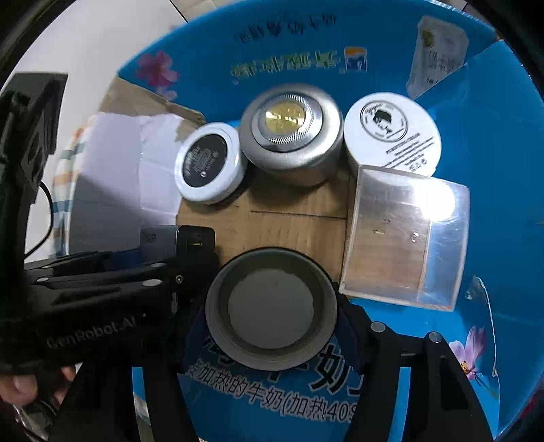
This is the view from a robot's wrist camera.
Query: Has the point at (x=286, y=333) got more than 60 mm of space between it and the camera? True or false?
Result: true
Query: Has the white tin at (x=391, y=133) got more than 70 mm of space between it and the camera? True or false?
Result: true
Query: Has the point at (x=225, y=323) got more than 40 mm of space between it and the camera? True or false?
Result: true
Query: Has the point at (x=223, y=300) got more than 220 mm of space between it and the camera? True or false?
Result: false
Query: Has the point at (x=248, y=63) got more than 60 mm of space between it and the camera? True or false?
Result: true
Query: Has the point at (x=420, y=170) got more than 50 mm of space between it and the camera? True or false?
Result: true
